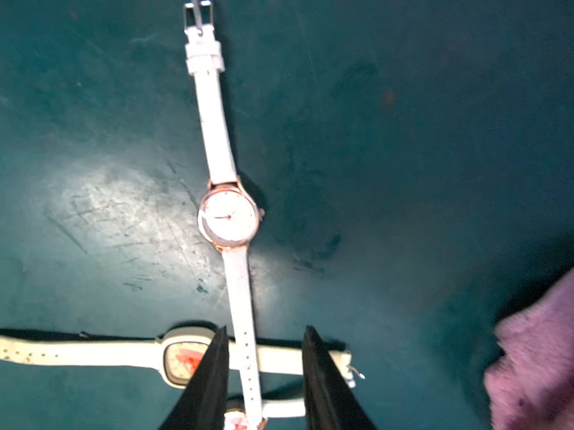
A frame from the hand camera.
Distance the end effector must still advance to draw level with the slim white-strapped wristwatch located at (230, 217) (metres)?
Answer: Approx. 0.044 m.
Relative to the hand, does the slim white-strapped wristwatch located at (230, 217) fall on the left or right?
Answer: Left.
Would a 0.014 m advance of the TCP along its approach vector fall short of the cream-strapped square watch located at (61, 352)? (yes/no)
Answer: Yes.
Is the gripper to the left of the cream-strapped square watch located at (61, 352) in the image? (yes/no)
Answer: No.
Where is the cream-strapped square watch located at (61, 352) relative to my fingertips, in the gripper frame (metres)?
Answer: Left: 0.115 m, then down: 0.045 m, then forward: 0.028 m.
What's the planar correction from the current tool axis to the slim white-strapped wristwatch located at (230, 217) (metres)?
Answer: Left: 0.016 m, then up: 0.030 m.
